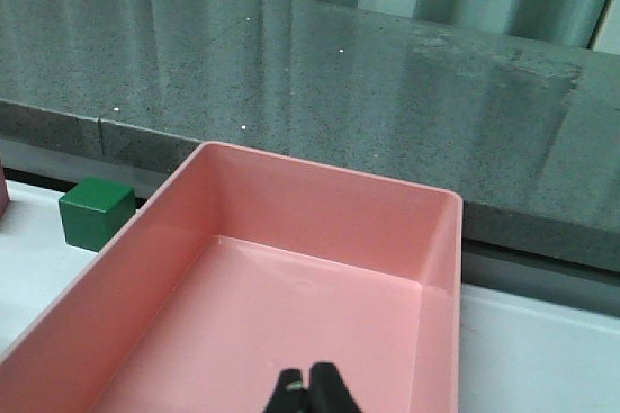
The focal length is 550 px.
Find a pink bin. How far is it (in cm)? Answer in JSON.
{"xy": [266, 263], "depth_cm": 53.7}
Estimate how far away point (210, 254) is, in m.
0.537
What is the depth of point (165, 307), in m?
0.472
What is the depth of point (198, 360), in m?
0.431
